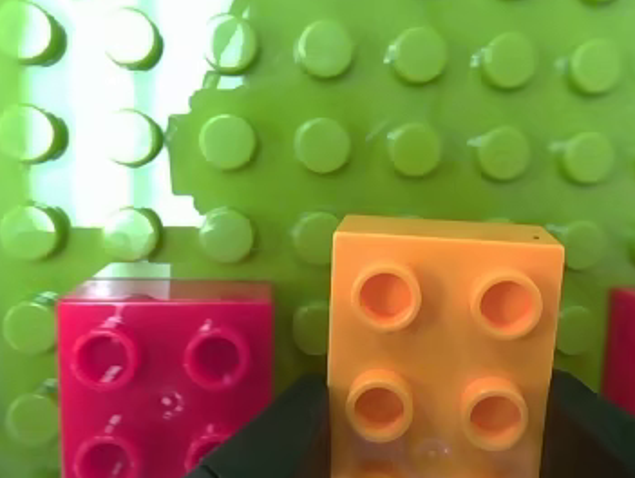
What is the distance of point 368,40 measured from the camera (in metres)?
0.125

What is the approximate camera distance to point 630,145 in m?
0.130

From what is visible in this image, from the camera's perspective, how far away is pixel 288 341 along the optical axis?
0.130 meters

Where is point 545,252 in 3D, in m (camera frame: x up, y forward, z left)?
(-0.002, 0.097, -0.032)

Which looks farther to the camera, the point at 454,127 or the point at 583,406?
the point at 454,127

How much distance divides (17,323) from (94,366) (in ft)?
0.081

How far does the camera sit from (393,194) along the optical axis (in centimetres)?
12.8

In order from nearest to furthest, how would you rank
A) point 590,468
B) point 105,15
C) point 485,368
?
point 590,468, point 485,368, point 105,15

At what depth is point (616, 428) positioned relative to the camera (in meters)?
0.081

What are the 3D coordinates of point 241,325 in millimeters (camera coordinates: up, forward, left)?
(-14, 112, 12)

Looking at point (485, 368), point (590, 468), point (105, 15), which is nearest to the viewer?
point (590, 468)

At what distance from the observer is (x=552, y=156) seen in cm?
12.9

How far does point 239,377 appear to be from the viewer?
10.9 centimetres

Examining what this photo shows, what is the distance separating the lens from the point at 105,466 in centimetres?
11.2

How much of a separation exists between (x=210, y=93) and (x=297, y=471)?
0.240ft

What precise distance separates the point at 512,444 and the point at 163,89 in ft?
0.264

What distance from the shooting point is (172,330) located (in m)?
0.111

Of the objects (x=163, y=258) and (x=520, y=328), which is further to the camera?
(x=163, y=258)

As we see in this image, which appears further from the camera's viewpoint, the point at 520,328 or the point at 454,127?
the point at 454,127

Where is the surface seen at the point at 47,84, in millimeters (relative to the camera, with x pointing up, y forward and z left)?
(25, 123, 44)

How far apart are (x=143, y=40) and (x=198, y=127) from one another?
0.053 feet

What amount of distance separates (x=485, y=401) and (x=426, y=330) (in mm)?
14

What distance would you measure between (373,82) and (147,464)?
0.074 m
